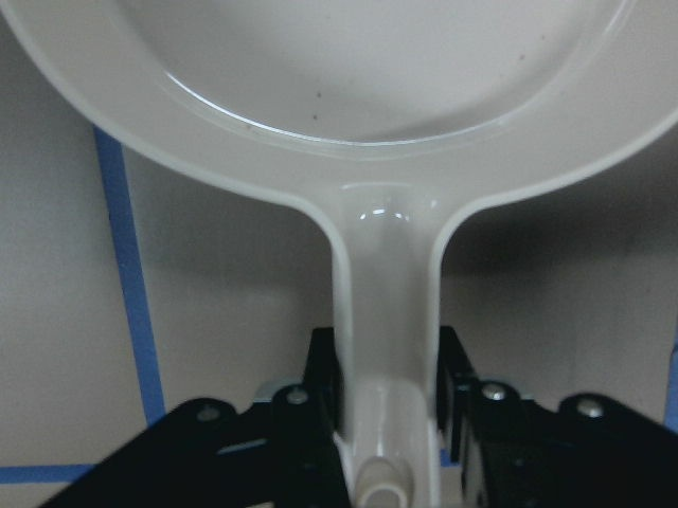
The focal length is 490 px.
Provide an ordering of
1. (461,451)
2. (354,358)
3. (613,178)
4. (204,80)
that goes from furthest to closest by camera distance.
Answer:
(613,178), (204,80), (354,358), (461,451)

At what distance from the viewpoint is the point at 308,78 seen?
0.578 ft

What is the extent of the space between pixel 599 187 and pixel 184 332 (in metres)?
0.19

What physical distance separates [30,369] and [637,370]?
0.27m

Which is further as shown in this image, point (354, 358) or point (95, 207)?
point (95, 207)

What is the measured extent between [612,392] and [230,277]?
0.18 metres

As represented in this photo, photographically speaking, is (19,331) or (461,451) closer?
(461,451)

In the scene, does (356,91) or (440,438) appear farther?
(356,91)

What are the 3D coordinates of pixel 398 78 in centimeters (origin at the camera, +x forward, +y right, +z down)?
(17.7, 2.0, -6.3)

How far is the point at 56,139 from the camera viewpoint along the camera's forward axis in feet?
0.66

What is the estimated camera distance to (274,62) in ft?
0.57

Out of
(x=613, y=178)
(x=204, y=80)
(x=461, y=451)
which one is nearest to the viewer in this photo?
(x=461, y=451)

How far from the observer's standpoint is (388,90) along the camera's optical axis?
0.18 metres

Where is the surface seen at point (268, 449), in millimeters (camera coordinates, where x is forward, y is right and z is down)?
(101, -15, 40)

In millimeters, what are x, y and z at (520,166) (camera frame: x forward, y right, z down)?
(154, 56, -27)

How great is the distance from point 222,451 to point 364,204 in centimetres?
8.0

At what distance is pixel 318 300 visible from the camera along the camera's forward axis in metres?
0.21

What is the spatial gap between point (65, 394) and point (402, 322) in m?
0.17

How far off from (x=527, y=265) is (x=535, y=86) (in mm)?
74

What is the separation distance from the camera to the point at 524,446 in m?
0.09

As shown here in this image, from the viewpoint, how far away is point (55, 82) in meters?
0.13

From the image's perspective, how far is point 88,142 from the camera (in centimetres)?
20.0

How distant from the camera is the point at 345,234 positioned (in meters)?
0.14
